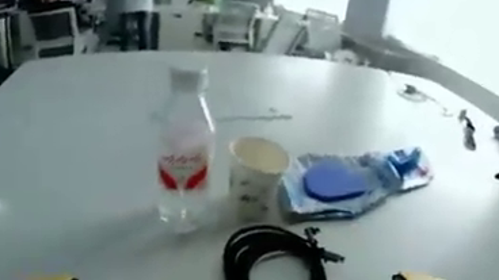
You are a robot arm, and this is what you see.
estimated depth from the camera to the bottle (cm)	25.1
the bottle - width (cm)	5.2
